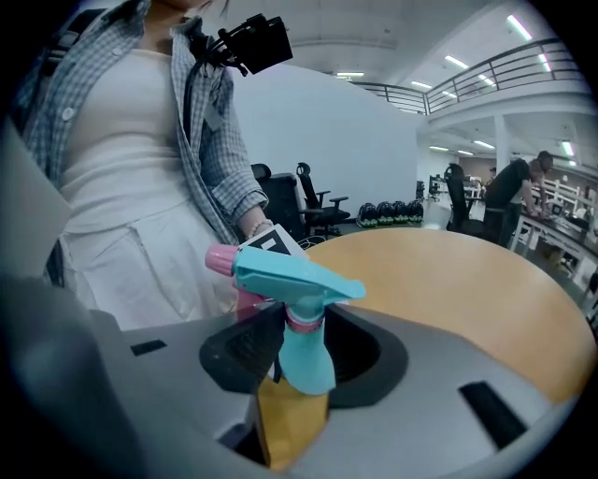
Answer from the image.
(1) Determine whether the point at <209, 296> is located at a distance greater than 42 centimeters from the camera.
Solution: no
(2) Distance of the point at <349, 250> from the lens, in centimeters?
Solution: 46.5 centimeters
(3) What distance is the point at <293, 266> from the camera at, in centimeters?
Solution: 8.6 centimeters
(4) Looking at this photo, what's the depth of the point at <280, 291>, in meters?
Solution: 0.088 meters
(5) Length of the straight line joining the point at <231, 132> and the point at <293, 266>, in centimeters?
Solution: 30.0 centimeters
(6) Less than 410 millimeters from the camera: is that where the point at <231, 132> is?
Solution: yes
